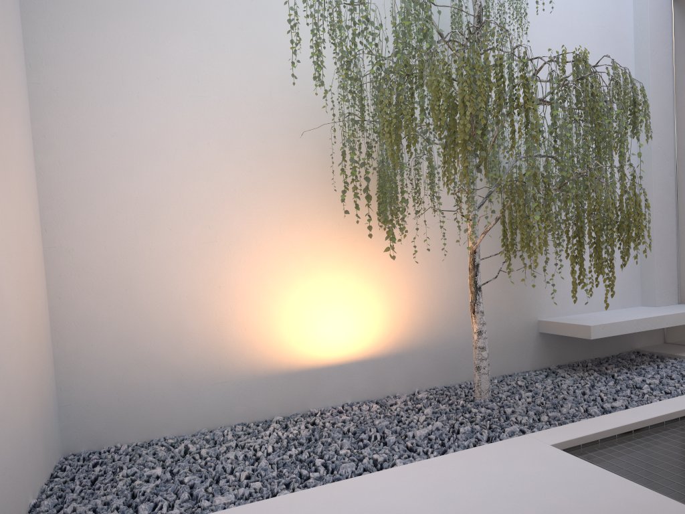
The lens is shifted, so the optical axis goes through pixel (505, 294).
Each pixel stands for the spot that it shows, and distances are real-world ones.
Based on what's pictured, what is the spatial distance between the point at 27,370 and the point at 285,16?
8.21ft

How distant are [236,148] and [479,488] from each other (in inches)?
104

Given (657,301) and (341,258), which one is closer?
(341,258)

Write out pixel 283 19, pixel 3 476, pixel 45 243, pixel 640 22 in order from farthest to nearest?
pixel 640 22, pixel 283 19, pixel 45 243, pixel 3 476

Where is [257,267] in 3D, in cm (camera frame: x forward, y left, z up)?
(359, 156, 18)

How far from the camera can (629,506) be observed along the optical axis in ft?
6.59

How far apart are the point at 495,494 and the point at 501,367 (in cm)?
236

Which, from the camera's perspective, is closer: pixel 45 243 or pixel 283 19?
pixel 45 243

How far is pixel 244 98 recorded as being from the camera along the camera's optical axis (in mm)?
3525

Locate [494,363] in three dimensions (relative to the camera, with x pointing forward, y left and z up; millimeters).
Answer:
(4493, 44, -548)

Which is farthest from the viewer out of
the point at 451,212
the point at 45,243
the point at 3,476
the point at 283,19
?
the point at 451,212

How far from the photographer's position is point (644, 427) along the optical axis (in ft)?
9.95

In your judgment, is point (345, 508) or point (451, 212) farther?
point (451, 212)

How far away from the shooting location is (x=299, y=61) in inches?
119

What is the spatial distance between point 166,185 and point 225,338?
3.23 ft

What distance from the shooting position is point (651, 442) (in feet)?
9.19

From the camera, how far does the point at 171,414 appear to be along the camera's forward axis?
338 cm

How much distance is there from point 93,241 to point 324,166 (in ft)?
4.52

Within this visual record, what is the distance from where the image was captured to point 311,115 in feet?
12.2

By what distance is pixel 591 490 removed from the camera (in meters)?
2.17

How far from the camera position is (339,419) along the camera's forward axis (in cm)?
349

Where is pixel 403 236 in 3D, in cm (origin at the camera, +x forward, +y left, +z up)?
(376, 66, 39)

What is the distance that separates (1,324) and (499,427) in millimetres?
2270
